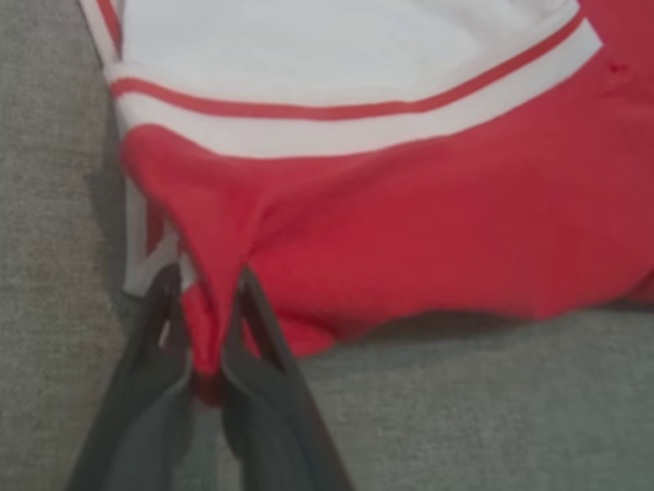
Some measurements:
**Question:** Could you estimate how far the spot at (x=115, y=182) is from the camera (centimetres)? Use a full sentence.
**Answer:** From the lens, the spot at (x=115, y=182) is about 12.8cm away.

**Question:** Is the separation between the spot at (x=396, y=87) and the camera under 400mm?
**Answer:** yep

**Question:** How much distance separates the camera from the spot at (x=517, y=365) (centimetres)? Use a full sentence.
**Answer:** Looking through the camera, the spot at (x=517, y=365) is about 15.7cm away.

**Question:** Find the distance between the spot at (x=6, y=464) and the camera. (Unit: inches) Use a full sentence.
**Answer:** The spot at (x=6, y=464) is at a depth of 3.9in.

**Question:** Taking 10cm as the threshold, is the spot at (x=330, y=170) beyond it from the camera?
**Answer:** yep

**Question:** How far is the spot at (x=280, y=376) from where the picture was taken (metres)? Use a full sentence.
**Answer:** The estimated depth of the spot at (x=280, y=376) from the camera is 0.080m.

